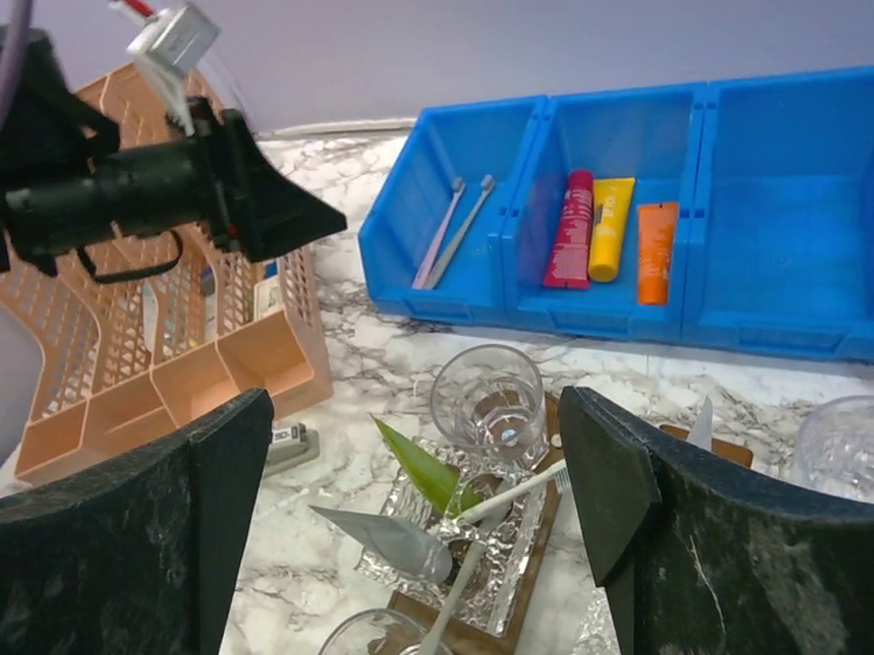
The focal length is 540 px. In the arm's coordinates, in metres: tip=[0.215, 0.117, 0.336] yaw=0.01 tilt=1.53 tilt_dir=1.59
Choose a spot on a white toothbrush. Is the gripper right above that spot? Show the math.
White toothbrush: pixel (471, 512)
Where the gripper would land: (569, 603)
Offset right in the image ≈ -0.043 m
Offset up in the image ≈ 0.040 m
Image right, in the arm's axes = (cos(yaw), sin(yaw)) = (cos(0.01), sin(0.01)) = (1.000, 0.010)
Image up, in the arm's axes = (-sin(yaw), cos(yaw)) = (-0.010, 1.000)
Move = offset right × image right + offset up × image up = -0.043 × (1.000, 0.010) + 0.040 × (-0.010, 1.000) = (-0.043, 0.040) m
Target = tip + move = (0.215, 0.117) + (-0.043, 0.040) = (0.172, 0.157) m
Distance to move = √((-0.043)² + 0.040²) = 0.059 m
Lined up (within 0.02 m)? 0.059 ≥ 0.02, so no
